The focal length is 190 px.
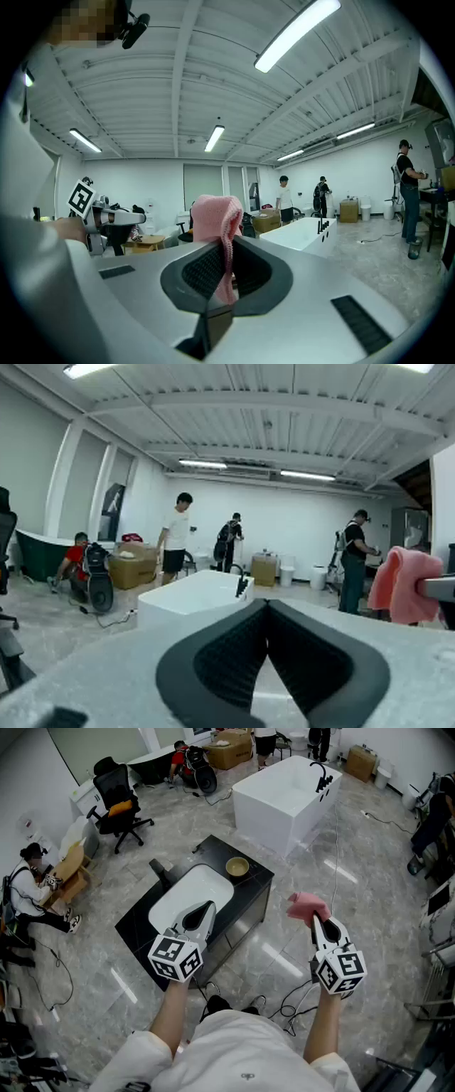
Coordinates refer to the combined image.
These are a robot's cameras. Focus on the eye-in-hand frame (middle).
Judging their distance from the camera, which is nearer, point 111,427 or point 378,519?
point 111,427

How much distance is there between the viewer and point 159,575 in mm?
4011

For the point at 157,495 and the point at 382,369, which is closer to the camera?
the point at 382,369

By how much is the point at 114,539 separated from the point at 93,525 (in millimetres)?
874

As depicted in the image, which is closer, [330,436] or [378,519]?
[330,436]

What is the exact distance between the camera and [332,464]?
122.09 inches

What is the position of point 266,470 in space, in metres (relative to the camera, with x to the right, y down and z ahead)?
(0.887, -1.776, 4.200)

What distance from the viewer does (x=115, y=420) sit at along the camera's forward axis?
10.208 ft

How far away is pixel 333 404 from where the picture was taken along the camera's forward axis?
1.571 metres

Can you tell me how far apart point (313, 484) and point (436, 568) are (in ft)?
16.145

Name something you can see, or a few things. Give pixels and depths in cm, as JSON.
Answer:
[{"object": "bathtub", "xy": [192, 596], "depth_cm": 182.2}]

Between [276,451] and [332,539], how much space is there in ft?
8.954

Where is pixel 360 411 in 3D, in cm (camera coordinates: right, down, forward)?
(148.8, -149.3, 149.2)

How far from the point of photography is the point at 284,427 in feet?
8.243

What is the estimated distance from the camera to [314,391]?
5.104 feet

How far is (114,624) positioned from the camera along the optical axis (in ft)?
6.698

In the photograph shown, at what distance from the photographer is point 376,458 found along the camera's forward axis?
8.861ft

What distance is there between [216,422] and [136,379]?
1.370 metres
